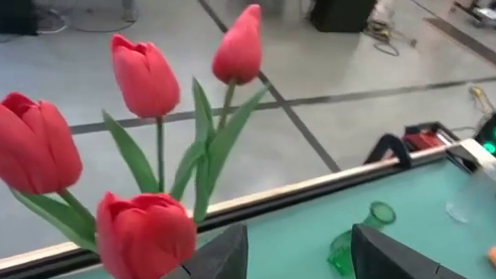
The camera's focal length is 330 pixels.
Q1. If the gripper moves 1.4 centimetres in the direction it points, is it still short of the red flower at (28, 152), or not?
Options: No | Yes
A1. Yes

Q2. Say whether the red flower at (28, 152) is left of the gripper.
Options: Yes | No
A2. Yes

